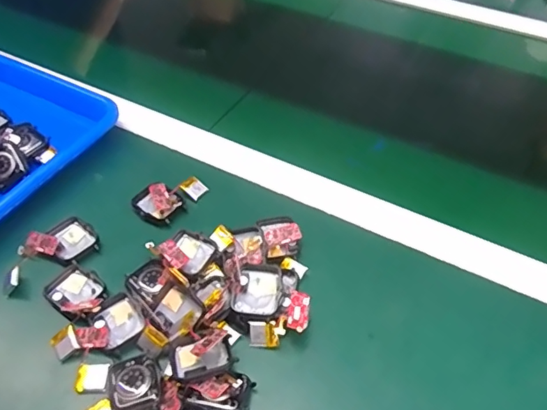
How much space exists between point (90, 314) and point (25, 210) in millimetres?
144

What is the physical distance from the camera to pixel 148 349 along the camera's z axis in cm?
37.5

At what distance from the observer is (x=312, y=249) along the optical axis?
450 mm

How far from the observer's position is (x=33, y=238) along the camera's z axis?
43.3 centimetres

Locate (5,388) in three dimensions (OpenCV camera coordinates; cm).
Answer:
(-19.4, 13.3, 36.5)

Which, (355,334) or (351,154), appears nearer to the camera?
(355,334)

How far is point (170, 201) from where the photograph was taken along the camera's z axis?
470mm

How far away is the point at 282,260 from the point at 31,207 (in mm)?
246

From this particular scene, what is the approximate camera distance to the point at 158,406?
34.7 cm

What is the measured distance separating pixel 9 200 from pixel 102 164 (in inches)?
3.90

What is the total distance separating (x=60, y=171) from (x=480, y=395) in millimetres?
424

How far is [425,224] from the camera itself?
0.460 meters

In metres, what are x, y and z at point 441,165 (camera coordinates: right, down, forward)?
(0.168, -0.039, 0.503)

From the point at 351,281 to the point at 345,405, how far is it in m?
0.107

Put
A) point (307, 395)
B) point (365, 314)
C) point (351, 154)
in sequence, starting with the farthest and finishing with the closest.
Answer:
1. point (351, 154)
2. point (365, 314)
3. point (307, 395)

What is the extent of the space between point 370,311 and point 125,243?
22.0cm

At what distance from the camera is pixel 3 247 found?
446 millimetres

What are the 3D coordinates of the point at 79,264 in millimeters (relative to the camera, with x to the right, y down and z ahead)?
(-164, 51, 428)

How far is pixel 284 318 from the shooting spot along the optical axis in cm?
37.5

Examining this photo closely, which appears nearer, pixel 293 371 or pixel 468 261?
pixel 293 371

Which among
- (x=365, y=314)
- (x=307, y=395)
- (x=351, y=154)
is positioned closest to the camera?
(x=307, y=395)

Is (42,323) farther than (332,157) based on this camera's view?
No

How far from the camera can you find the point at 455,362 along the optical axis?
1.240 feet
